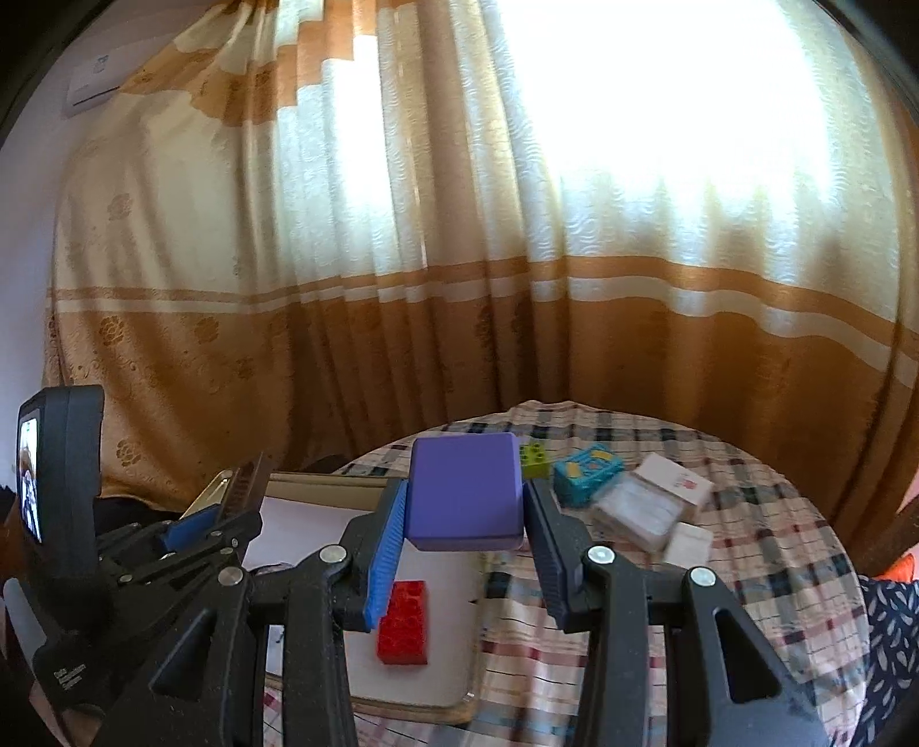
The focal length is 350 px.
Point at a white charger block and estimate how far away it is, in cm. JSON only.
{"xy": [690, 543], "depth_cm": 22.1}
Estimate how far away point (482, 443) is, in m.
0.12
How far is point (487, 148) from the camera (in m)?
0.48
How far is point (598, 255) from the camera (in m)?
0.44
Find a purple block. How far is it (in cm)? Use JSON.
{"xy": [464, 478], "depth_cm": 11.5}
